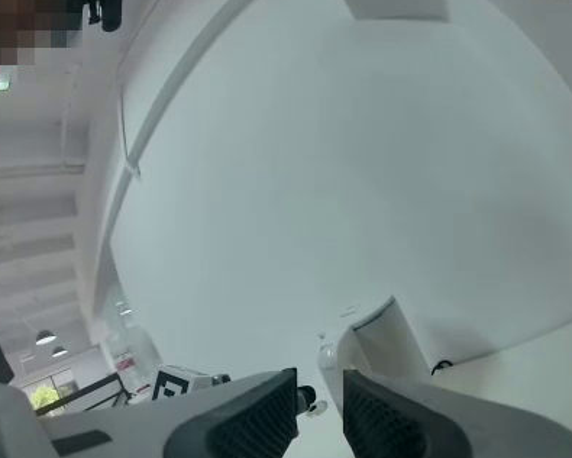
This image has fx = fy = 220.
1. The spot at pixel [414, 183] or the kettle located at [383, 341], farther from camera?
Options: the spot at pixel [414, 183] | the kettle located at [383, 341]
the spot at pixel [414, 183]
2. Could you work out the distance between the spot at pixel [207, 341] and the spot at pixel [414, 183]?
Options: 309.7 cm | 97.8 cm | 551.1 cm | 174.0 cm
97.8 cm
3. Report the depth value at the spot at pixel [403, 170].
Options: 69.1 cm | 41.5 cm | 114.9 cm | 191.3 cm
41.5 cm
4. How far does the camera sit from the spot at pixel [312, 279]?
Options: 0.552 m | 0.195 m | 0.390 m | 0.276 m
0.552 m
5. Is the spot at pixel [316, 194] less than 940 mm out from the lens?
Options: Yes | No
Yes
